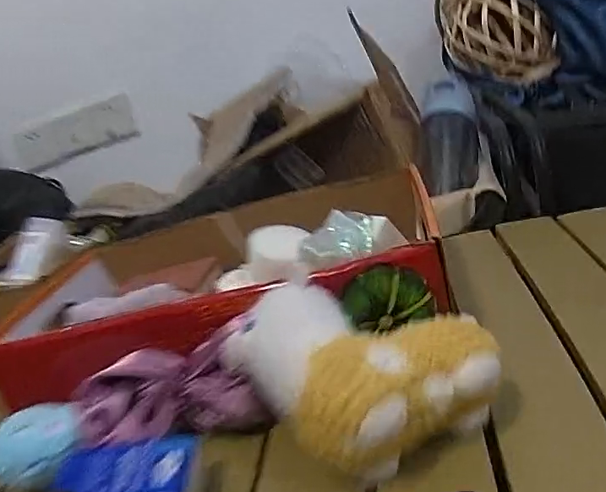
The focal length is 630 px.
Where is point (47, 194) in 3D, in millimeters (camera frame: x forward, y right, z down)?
(995, -424, -98)

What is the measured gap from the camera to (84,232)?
838 millimetres

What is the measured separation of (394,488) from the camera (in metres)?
0.259

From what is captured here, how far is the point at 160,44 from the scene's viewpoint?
109.2 cm

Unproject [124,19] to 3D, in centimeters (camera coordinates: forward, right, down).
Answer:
(108.1, -31.9, -43.0)

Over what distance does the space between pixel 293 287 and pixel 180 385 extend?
0.088 m

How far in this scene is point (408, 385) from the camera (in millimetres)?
255

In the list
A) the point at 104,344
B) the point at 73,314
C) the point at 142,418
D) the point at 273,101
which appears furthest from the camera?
the point at 273,101

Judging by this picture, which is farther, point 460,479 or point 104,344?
point 104,344

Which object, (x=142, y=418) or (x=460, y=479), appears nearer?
(x=460, y=479)

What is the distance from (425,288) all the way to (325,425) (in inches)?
4.84

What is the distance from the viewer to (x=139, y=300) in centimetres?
46.7

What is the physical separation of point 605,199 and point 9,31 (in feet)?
3.533

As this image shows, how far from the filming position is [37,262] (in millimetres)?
583

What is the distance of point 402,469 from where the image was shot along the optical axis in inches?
10.62

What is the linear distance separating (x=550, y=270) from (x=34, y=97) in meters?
1.039

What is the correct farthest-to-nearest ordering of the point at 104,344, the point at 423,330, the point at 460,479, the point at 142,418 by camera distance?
the point at 104,344 > the point at 142,418 > the point at 423,330 > the point at 460,479

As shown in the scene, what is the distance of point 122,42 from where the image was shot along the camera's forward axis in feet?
3.592

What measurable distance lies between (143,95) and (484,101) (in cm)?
63.0

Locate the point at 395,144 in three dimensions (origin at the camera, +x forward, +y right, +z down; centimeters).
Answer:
(72.3, 10.7, -11.9)

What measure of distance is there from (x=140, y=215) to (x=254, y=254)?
0.231 metres

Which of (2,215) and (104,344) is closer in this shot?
(104,344)

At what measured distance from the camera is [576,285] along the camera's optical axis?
398 mm
